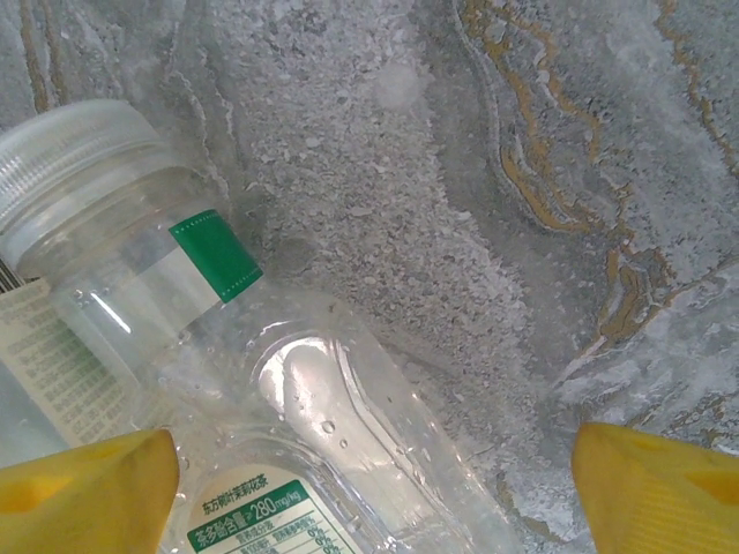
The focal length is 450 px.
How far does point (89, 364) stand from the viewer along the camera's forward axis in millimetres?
100

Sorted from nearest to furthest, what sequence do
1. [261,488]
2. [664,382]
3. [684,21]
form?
[261,488] < [684,21] < [664,382]

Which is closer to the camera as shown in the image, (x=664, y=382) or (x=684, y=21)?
(x=684, y=21)

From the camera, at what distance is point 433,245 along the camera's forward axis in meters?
0.131

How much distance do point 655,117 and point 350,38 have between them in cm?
8.5

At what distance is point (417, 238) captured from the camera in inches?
5.13

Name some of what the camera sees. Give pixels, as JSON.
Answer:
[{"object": "clear wide-capped bottle", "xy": [289, 405]}]

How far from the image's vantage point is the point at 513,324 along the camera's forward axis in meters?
0.138

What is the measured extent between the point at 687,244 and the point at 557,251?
38 millimetres

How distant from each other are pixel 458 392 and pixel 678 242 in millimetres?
79

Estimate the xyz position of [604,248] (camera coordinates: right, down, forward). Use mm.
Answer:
(68, -8, 131)

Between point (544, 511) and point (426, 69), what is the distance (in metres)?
0.149

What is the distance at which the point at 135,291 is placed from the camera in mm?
88

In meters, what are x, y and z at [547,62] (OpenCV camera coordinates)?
(0.047, -0.057, 0.118)

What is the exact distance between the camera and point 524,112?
12.1cm

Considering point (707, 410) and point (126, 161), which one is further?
point (707, 410)

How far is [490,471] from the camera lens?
0.497 feet

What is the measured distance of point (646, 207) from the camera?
128 millimetres
